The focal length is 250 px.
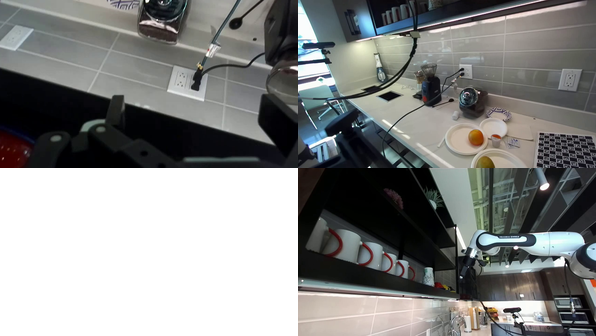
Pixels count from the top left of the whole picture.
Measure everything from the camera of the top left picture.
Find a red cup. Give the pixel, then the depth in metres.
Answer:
(0, 154), 0.333 metres

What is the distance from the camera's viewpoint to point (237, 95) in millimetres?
786

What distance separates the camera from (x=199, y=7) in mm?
834

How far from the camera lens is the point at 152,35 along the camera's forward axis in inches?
31.58

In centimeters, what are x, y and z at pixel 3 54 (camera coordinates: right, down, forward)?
(-45.6, -9.1, 78.0)

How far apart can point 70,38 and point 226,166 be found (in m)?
0.828

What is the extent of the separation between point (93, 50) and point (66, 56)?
0.086m

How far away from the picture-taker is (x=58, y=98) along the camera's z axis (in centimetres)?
30.9

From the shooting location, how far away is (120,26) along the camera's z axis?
0.893 metres

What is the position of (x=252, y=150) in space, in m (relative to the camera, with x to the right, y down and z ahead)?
(0.119, 0.077, 0.298)

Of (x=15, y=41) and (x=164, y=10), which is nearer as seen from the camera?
(x=164, y=10)

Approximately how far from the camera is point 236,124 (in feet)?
2.400

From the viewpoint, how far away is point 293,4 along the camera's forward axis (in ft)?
2.191

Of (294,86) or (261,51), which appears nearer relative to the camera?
(294,86)

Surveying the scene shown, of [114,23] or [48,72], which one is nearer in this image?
[48,72]

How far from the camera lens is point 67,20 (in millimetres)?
890

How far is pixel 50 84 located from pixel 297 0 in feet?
2.210

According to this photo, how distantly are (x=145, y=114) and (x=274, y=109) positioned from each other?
18.2 centimetres
